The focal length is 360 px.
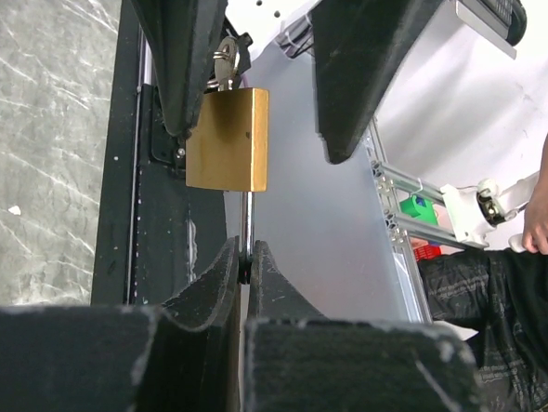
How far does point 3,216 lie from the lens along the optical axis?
314mm

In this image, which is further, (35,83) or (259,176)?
(35,83)

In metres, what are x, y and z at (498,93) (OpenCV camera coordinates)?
(0.735, -0.369, 1.196)

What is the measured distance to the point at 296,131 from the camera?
0.661 metres

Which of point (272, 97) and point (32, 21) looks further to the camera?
point (272, 97)

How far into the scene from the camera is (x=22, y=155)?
0.344m

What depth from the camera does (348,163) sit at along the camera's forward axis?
2.416 feet

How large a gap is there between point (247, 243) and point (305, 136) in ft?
1.849

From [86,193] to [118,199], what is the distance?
0.110 feet

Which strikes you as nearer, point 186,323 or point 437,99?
point 186,323

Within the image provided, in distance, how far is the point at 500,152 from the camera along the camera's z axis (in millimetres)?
1531

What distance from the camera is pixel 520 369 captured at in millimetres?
756

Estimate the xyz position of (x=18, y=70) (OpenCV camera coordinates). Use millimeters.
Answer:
(-270, -143, 373)

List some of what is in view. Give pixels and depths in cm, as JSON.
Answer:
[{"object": "brass padlock", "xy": [227, 139], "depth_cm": 11.3}]

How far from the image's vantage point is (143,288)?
1.214ft

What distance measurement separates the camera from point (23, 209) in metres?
0.327

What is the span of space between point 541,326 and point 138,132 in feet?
2.915

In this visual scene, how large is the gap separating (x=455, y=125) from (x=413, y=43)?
4.473ft
